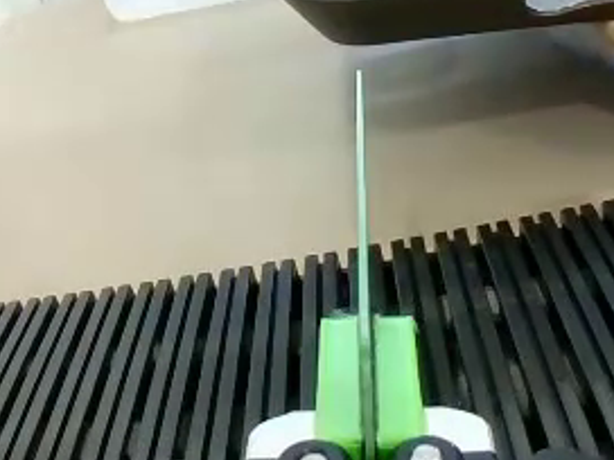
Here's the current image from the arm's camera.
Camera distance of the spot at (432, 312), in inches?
About 10.3 in.

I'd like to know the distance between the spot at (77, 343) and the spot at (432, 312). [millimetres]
About 124 mm.

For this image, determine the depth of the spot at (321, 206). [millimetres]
About 357 mm.

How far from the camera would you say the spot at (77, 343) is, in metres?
About 0.281 m.

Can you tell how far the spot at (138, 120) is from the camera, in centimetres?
About 51.1 cm.

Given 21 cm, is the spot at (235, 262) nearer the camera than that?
No.

